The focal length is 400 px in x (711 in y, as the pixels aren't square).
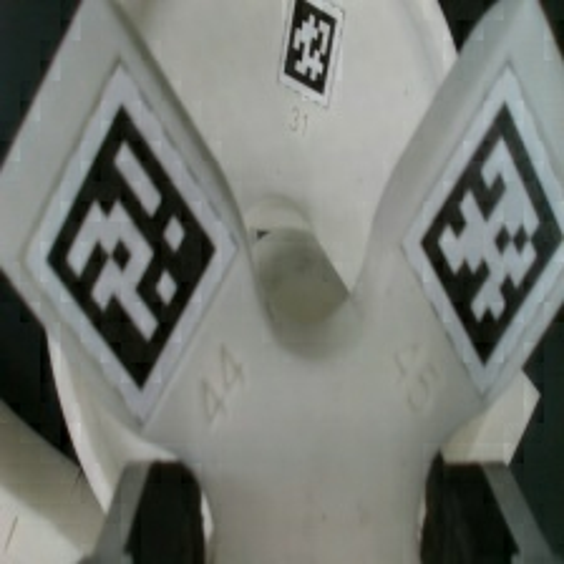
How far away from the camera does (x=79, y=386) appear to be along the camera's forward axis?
0.607 ft

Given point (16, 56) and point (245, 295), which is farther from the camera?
point (16, 56)

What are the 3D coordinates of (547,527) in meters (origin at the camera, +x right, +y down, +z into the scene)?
(0.159, 0.086, 0.242)

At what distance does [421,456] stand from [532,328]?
21mm

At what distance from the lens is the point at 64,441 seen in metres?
0.20

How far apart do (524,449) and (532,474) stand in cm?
1.1

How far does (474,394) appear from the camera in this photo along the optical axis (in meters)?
0.07

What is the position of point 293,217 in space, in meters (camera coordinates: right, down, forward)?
(0.003, -0.016, 0.188)

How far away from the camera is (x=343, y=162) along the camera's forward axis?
19.4cm

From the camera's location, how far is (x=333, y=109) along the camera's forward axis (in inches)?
7.49

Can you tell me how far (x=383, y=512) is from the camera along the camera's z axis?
2.71 inches

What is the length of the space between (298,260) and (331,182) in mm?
76

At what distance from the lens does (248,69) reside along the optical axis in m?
0.18

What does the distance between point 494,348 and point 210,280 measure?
4.5 cm

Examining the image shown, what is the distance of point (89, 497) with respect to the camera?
197 millimetres

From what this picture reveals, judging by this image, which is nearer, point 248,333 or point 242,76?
point 248,333

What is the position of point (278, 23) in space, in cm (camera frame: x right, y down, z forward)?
(-0.4, -6.5, 18.2)

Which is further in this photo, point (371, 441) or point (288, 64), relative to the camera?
point (288, 64)

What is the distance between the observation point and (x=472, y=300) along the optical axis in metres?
0.06
